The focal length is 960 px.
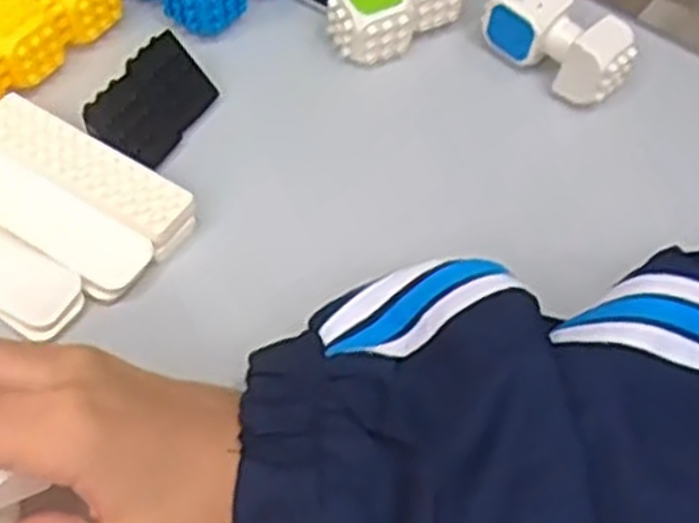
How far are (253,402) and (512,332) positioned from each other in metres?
0.086

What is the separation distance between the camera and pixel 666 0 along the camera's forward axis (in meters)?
1.306

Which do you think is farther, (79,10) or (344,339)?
(79,10)

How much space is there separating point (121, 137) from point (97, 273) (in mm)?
62

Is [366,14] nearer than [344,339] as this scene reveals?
No

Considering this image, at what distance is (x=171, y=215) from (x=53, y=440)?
0.139 meters

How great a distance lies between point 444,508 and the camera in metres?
0.281

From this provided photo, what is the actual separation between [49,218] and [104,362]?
12.0 cm

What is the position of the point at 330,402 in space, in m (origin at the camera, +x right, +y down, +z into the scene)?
(-0.006, 0.044, 0.300)

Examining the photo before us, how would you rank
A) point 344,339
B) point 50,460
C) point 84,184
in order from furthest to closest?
point 84,184
point 344,339
point 50,460

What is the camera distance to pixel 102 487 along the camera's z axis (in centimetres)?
26.9

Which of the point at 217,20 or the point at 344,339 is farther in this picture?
the point at 217,20

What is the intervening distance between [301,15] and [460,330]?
0.213 m

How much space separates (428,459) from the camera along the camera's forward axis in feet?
0.927

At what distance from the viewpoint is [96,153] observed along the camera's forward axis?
39.3 centimetres

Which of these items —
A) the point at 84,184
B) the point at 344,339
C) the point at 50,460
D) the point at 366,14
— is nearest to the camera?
the point at 50,460

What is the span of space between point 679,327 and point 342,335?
11.3cm

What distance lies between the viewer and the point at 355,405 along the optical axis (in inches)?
11.71

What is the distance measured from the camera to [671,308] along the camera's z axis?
0.314m

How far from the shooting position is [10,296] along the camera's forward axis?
0.367m

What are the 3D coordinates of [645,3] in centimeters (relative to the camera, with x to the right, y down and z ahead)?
(40.2, -35.1, 130.6)

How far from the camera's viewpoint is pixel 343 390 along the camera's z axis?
302 mm

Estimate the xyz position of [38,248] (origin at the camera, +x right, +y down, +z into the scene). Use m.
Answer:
(-0.124, -0.005, 0.377)
